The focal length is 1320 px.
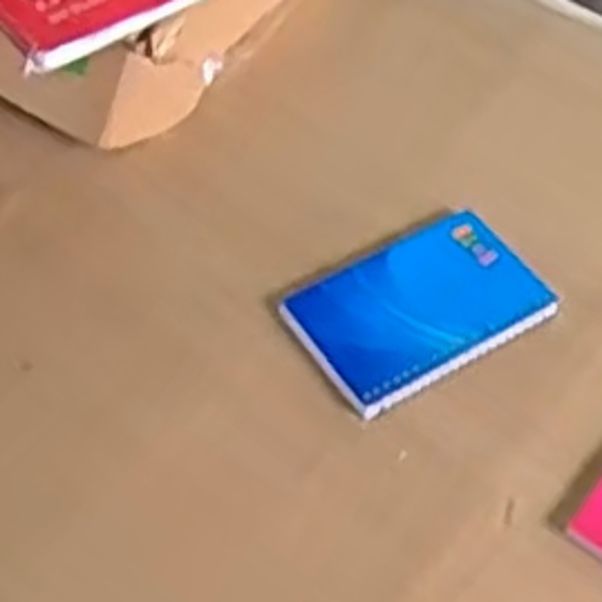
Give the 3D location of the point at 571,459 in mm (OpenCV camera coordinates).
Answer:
(138, 81, 691)

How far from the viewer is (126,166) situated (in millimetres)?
817

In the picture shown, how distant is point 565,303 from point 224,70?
27.4 cm

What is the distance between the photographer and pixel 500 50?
0.892m

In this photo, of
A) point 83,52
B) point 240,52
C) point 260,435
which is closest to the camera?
point 260,435

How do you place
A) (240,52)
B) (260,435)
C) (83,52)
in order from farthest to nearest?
(240,52) > (83,52) > (260,435)

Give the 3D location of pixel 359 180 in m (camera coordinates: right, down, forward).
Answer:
(0.036, -0.074, 0.809)

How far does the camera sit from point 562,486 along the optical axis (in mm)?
681

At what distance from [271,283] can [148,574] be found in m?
0.187

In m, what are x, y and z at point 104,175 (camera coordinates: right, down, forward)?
(-0.123, -0.078, 0.814)

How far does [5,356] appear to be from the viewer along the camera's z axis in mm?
714

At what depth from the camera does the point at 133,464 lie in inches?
26.99

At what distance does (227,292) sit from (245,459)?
0.106 metres

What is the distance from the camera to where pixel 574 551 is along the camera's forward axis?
0.661 metres

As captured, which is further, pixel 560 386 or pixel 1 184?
pixel 1 184

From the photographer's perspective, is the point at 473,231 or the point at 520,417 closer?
the point at 520,417

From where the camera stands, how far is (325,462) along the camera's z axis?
0.688 m

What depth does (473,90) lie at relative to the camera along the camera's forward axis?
0.871 m

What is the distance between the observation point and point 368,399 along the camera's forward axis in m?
0.709

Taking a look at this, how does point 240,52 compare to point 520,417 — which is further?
point 240,52

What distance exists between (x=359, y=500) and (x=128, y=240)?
0.700 ft

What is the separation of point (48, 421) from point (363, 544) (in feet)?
0.578

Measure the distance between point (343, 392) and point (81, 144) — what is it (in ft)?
0.791
